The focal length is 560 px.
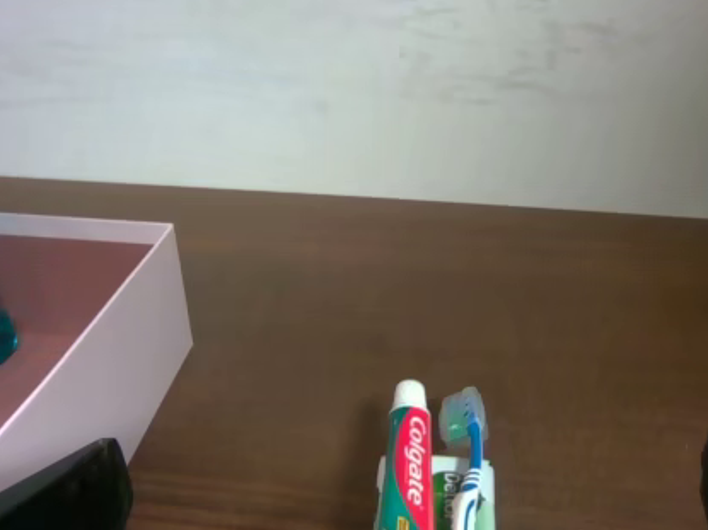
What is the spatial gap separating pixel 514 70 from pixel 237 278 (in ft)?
1.10

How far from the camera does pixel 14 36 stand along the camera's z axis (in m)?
0.57

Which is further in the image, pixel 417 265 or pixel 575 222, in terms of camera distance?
pixel 575 222

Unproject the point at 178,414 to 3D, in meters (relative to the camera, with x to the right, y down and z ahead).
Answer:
(-0.104, 0.089, 0.337)

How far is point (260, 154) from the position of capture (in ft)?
2.02

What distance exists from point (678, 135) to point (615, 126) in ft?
0.23

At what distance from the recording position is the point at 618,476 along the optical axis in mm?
295

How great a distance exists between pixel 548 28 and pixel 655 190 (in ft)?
0.72

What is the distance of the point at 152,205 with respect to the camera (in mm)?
595

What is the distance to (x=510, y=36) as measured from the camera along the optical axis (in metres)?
0.53

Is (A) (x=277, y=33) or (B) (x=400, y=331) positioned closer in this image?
(B) (x=400, y=331)

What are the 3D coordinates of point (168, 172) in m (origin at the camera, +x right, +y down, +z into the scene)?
(-0.207, -0.103, 0.636)

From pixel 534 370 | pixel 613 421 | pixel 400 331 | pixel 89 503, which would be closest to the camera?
pixel 89 503

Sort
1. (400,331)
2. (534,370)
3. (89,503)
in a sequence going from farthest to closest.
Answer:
(400,331) → (534,370) → (89,503)

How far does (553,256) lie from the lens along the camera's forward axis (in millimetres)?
516

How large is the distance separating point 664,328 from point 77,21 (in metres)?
0.61

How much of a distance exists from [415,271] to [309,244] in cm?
10.7

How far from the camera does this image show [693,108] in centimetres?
54.2

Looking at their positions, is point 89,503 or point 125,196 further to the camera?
point 125,196

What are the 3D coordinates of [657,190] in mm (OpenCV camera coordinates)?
(339, -84, 592)

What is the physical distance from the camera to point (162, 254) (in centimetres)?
33.0

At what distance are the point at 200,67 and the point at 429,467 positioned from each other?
476mm

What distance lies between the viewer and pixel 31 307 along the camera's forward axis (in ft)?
1.26
